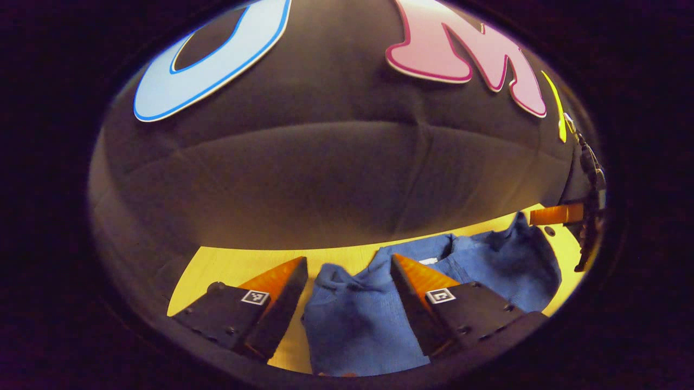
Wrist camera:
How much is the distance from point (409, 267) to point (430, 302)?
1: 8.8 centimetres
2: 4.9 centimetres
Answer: 2
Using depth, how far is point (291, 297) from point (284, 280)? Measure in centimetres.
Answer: 1.6 centimetres
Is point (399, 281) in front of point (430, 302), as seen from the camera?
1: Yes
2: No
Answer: 2
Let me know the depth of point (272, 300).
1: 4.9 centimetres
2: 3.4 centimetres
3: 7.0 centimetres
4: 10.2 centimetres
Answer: 3
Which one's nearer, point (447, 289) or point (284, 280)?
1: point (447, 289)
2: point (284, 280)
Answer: 1
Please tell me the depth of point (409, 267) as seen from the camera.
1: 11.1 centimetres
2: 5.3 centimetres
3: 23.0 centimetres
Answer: 1
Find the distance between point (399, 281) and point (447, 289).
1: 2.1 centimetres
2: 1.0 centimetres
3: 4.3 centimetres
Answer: 3
